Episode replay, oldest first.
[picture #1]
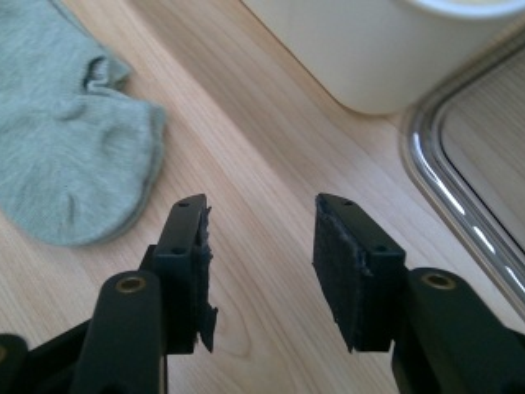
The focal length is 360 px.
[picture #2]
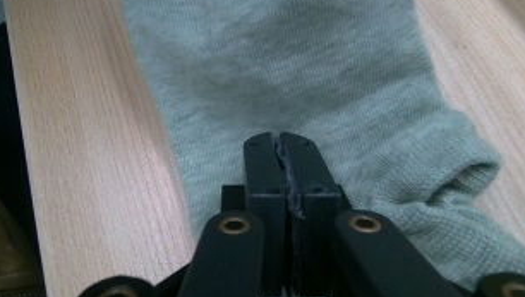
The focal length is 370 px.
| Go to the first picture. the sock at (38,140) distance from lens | 16.2 centimeters |
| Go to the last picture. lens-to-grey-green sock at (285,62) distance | 10.0 centimeters |
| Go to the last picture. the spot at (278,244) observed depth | 6.9 centimeters |
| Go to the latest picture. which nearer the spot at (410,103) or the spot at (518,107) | The spot at (410,103) |
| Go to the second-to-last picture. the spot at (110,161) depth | 15.8 centimeters |
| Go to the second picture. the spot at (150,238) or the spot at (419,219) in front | The spot at (419,219) |
